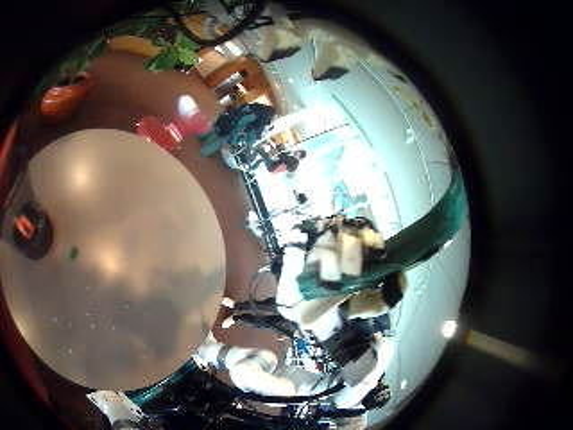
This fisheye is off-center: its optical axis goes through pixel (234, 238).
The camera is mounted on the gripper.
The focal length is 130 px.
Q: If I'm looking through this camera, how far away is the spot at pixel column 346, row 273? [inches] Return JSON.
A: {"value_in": 3.1}
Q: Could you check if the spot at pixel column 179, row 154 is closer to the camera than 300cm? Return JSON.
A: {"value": true}
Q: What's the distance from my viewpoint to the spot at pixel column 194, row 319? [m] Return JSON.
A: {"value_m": 0.425}
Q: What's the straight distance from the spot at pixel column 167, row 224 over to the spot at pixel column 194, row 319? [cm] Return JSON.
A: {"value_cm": 35.5}
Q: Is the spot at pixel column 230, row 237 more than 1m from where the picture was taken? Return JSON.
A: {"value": true}
